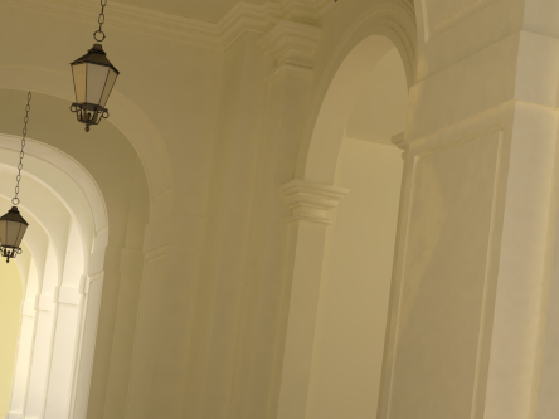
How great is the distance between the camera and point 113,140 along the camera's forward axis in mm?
19296

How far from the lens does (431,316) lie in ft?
24.1

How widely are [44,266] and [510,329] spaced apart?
26.0 meters

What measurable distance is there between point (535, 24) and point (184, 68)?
8.72 metres

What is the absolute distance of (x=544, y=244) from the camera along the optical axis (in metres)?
6.77

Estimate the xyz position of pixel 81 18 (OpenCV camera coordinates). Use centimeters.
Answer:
(-261, -249, 1470)

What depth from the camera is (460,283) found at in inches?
277

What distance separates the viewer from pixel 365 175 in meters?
20.9

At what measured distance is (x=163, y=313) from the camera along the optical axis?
574 inches

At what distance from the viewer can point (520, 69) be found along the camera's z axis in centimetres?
682

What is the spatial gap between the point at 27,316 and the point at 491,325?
97.5 ft

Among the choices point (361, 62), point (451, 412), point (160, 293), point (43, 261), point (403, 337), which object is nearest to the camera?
point (451, 412)

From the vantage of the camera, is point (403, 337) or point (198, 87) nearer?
point (403, 337)

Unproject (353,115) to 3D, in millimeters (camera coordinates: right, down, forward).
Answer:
(1252, -1590, 19269)

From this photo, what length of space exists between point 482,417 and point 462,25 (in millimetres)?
2702

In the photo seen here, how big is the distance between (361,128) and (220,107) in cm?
552

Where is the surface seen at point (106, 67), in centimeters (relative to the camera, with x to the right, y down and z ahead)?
(-169, -137, 1089)

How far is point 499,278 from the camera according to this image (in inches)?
261

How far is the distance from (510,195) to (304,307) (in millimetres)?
6498

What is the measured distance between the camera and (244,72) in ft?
47.1

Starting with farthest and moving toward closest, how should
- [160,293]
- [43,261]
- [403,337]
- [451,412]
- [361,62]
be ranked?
[43,261] > [160,293] > [361,62] > [403,337] > [451,412]

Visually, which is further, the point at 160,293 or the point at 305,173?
the point at 160,293

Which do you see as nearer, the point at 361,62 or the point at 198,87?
the point at 361,62
